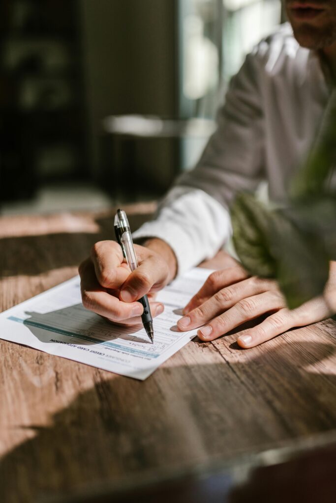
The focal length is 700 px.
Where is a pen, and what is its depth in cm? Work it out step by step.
Location: (132, 264)
Endpoints: (117, 210), (152, 342)
Size in pixels = √((152 - 117)² + (342 - 210)²) = 137 px
Actual size ≈ 13.5 cm
Distance from the camera = focal length × actual size / size in pixels = 700 × 13.5 / 137 = 69.0 cm
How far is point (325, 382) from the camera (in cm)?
55.3
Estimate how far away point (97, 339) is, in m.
0.627
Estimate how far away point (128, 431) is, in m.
0.504
